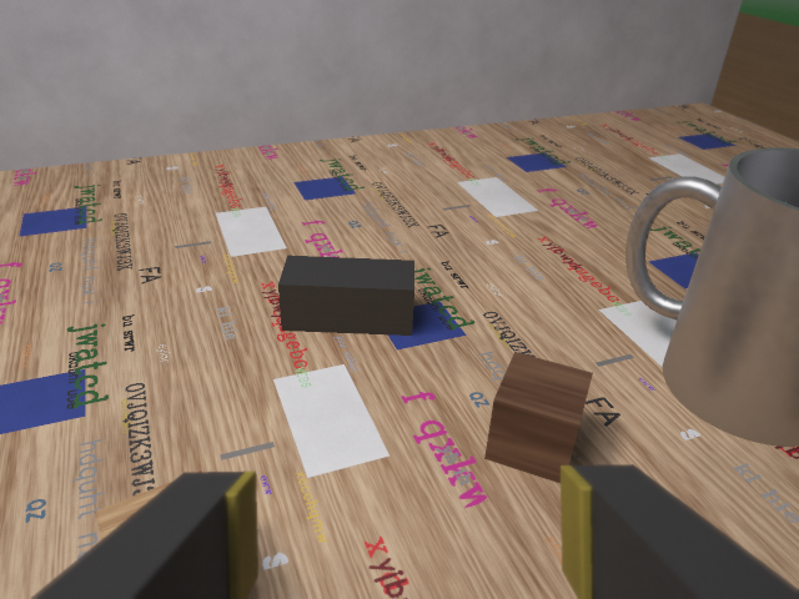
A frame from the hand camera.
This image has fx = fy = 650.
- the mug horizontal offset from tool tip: 136mm right.
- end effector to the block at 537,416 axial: 125mm.
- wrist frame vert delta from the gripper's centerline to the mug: 43mm up.
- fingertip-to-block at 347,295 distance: 212mm.
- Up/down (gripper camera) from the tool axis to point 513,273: Up.
